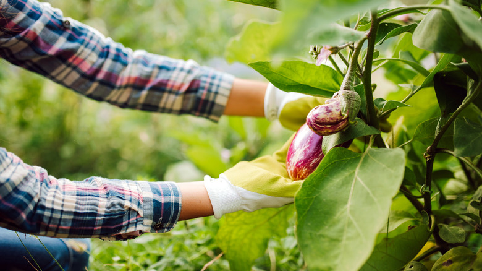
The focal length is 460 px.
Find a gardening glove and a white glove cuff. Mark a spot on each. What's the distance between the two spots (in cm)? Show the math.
Gardening glove: at (253, 184), depth: about 74.1 cm
White glove cuff: at (222, 196), depth: about 75.2 cm
Difference in the image plane: about 5.4 cm
Depth difference = 75.2 - 74.1 = 1.1 cm
Total distance = sqrt(difference in the image plane^2 + depth difference^2) = sqrt(5.4^2 + 1.1^2) = 5.5 cm
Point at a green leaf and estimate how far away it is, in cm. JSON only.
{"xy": [301, 77], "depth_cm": 69.5}
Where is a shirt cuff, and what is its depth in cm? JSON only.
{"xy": [212, 93], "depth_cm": 107.4}
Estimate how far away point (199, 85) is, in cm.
107.3
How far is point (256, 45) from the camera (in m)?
1.08
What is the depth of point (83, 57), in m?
1.00
